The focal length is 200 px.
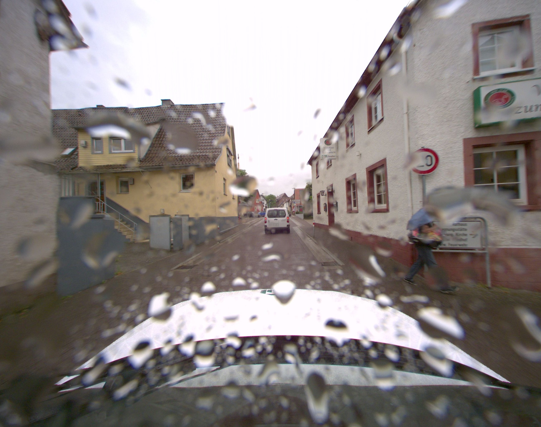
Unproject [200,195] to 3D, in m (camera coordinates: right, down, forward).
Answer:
(-4.59, -1.07, 12.68)

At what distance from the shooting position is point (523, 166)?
171 inches

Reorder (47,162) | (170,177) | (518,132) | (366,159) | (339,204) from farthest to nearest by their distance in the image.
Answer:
1. (170,177)
2. (339,204)
3. (366,159)
4. (518,132)
5. (47,162)

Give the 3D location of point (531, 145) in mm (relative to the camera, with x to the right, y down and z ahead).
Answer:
(5383, -1384, 4242)

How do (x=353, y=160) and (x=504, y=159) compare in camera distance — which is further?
(x=353, y=160)

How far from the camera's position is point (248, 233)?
14.4m

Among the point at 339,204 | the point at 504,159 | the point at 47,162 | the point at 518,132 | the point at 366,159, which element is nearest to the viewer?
the point at 47,162

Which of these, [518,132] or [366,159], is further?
[366,159]

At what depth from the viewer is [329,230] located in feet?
42.4

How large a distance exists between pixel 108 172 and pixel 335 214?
44.2 feet

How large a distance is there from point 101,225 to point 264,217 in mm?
9290

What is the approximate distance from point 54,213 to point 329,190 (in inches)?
414

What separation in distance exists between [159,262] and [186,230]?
331 centimetres

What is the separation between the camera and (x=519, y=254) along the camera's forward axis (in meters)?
4.23

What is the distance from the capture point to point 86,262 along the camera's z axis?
14.1ft

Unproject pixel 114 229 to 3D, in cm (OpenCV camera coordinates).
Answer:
(-409, 43, 517)

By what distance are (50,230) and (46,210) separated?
355mm

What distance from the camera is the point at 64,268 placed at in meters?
3.82

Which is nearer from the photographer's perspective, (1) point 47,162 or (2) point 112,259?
(1) point 47,162

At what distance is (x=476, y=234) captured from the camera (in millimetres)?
4332

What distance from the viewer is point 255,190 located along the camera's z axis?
62172 mm

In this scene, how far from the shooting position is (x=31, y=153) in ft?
11.1

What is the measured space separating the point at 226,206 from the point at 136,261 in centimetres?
892
